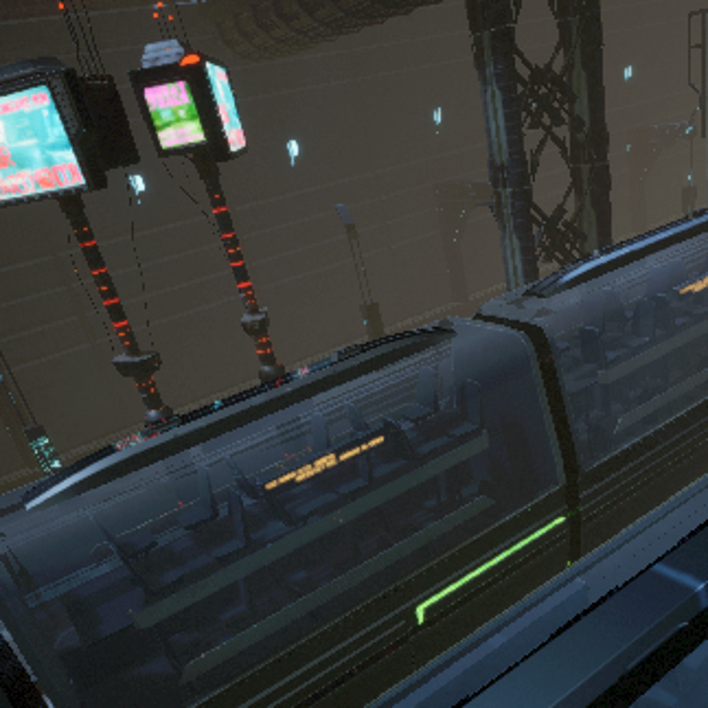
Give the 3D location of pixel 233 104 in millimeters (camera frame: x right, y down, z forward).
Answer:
(-2103, -4458, 14608)

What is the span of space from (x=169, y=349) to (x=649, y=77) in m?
27.0

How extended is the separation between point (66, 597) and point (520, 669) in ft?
25.4

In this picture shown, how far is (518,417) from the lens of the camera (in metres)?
11.7

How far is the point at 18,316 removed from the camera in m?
23.6

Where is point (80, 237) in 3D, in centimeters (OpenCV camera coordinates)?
(-442, -175, 1289)

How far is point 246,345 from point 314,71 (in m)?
9.87

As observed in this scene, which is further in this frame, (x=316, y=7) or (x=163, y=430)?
(x=316, y=7)

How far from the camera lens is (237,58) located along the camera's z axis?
2602 centimetres

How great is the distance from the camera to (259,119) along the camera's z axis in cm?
2661

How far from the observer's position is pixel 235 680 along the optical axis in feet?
28.6

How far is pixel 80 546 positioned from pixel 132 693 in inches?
339

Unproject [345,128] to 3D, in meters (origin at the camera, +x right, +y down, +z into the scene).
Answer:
(-0.08, -8.07, 28.47)

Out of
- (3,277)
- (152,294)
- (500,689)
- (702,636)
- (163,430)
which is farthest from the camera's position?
(152,294)

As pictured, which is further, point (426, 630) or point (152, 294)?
point (152, 294)

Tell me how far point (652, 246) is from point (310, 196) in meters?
16.7

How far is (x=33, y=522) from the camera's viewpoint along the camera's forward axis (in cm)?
1990

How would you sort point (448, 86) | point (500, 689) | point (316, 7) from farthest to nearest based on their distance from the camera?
point (448, 86) → point (316, 7) → point (500, 689)

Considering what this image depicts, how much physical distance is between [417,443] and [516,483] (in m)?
2.69

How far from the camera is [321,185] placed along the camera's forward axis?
2818cm

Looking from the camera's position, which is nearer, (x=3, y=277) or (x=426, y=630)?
(x=426, y=630)

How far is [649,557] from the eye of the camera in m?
13.7

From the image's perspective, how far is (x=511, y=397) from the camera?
1170cm
